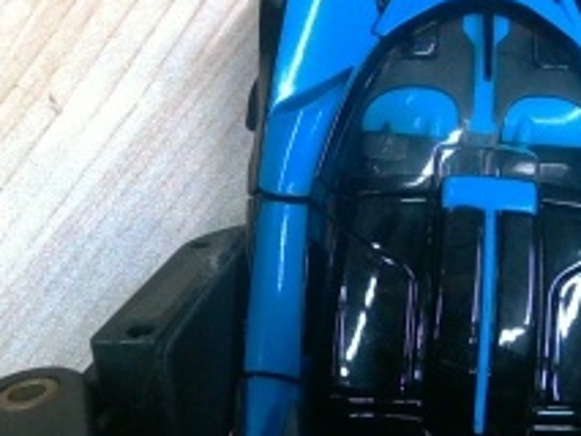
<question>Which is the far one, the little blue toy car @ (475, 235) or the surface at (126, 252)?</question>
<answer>the surface at (126, 252)</answer>
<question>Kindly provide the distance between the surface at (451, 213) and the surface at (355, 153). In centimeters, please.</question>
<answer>approx. 1.4 centimeters</answer>
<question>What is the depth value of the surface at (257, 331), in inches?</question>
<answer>approx. 3.0 inches</answer>
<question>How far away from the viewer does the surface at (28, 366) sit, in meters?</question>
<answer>approx. 0.114 meters</answer>
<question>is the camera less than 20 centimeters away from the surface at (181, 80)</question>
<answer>yep</answer>
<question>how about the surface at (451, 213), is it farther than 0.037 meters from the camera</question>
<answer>yep</answer>
